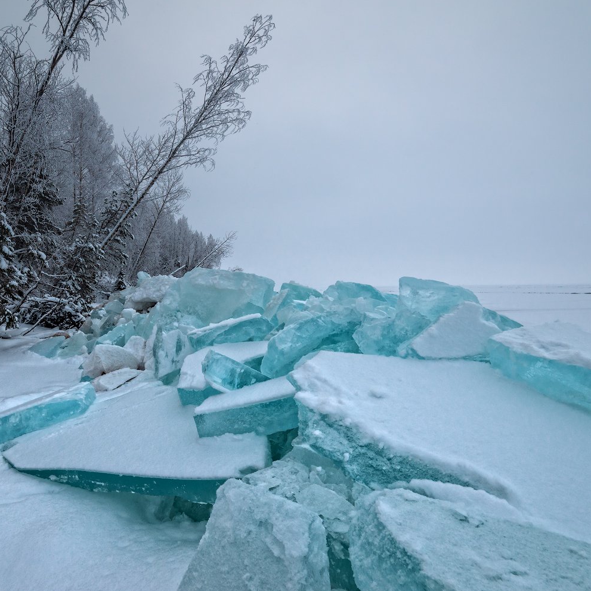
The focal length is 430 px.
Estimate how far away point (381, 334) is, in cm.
333.9
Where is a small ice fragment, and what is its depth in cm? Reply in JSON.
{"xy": [5, 425], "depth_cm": 296.9}
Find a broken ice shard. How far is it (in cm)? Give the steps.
Location: (138, 450)
Edge pixels: (6, 450), (268, 454)
Apparent size = sqrt((268 - 6)^2 + (454 - 450)^2) = 262 px
True size ≈ 152.6 cm
Distance = focal length * true size / apparent size = 430 * 152.6 / 262 = 250.5 cm
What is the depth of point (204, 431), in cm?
252.2
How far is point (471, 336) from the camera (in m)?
3.015
